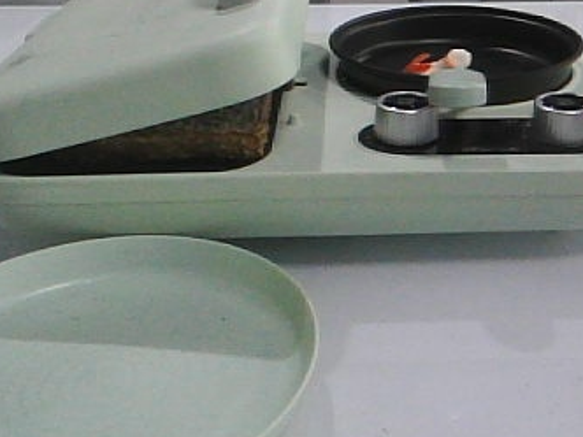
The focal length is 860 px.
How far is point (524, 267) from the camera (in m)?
0.458
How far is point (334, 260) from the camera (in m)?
0.470
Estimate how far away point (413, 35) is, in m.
0.638
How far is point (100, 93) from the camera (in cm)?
40.0
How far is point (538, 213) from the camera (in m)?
0.432
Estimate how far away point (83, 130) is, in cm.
40.6
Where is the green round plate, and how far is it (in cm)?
(93, 390), 35.3 cm
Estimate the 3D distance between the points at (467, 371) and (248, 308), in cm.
10.8
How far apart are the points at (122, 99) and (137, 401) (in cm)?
13.9
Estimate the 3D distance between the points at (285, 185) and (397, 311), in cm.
8.3
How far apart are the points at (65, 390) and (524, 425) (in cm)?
18.7
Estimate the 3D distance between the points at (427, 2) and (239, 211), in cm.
96.3
